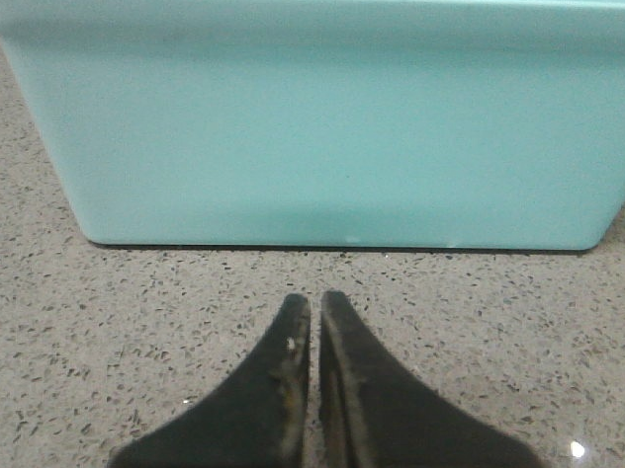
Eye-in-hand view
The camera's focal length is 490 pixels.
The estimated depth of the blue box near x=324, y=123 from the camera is 0.166 m.
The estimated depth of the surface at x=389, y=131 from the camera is 0.169 m.
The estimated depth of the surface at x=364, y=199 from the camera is 0.189 m.
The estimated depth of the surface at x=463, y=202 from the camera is 0.191 m.
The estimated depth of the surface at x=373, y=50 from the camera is 0.150 m.
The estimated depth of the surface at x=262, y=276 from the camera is 0.198 m.
